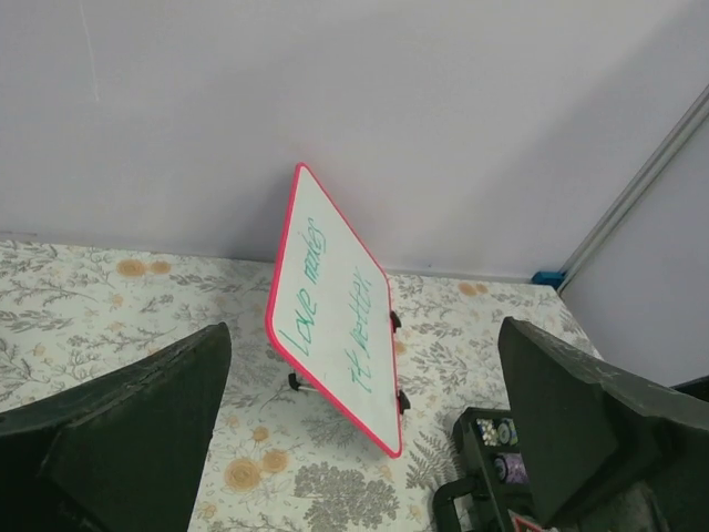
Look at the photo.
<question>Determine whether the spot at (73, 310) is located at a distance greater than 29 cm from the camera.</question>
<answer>yes</answer>
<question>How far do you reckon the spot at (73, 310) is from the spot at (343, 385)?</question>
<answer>37.6 cm</answer>
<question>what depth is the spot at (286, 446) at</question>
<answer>58.6 cm</answer>
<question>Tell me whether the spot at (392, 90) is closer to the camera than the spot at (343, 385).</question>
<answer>no</answer>
